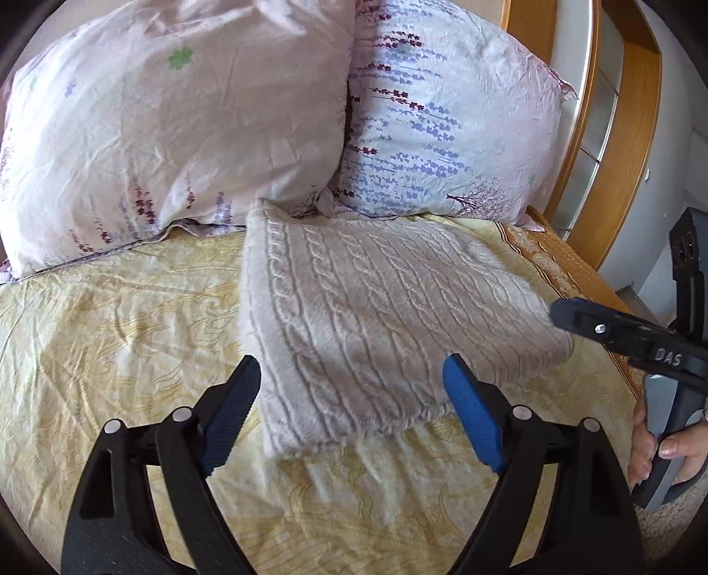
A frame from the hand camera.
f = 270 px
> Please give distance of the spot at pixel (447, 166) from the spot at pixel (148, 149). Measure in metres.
0.364
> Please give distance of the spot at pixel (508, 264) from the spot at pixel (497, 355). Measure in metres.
0.252
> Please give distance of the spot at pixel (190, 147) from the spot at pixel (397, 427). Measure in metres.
0.289
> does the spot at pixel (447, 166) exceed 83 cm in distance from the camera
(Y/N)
N
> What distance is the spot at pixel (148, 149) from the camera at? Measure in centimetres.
17.6
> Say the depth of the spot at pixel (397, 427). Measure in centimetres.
14.7
